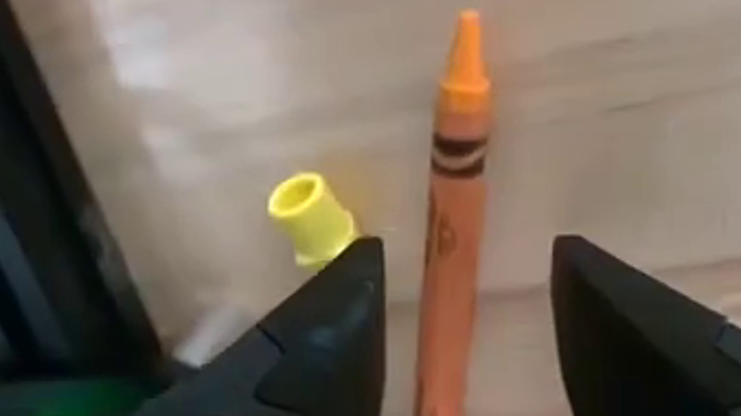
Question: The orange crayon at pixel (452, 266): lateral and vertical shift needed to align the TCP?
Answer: Left by 0.003 meters / up by 0.001 meters

